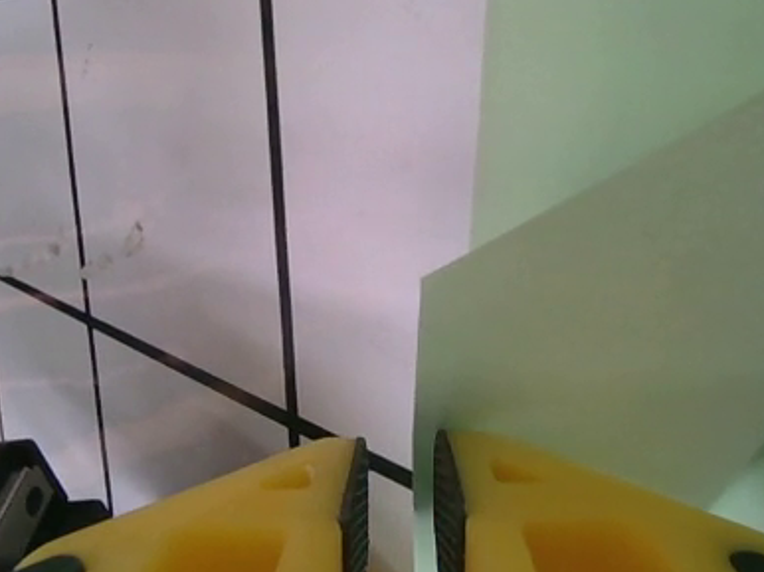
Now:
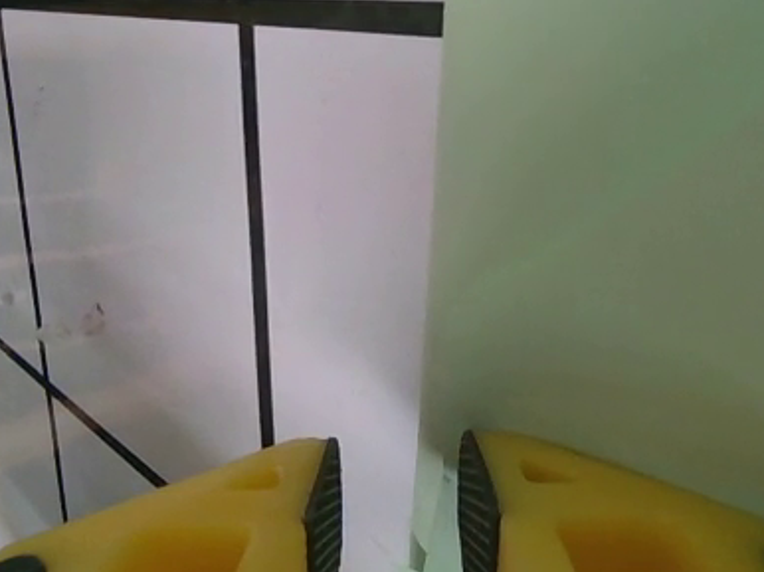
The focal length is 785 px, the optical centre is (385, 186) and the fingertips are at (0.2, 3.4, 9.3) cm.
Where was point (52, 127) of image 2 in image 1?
[98, 80]
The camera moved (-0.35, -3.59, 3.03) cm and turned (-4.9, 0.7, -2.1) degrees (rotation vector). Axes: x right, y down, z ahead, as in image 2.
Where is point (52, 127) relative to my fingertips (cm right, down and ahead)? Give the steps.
In image 1: (98, 80)
Lens distortion: small
Without the rotation = (98, 80) rotated by (4.9, -0.7, 2.1) degrees = (88, -1)
Shift in y = -1 - 127 = -128 px
Pixels from centre = -1 - 186 = -187 px
Depth = (focal length * move down - pixels from centre * move ahead) / shift = (785 * (-3.59) - (-187) * 3.03) / (-128) = (-2818.15 - (-566.61)) / (-128) = -2251.54 / (-128) = 17.6 cm
Right of the camera = (x - centre x) * depth / focal length = (52 - 385) * 17.6 / 785 = -7.5 cm
Down from the camera = (y - centre y) * depth / focal length = (127 - 186) * 17.6 / 785 = -1.3 cm
From the fingertips = (right, down, depth) - fingertips = (-7.5, -1.3, 17.6) - (0.2, 3.4, 9.3) = (-7.7, -4.7, 8.3) cm
Between the fingers? no
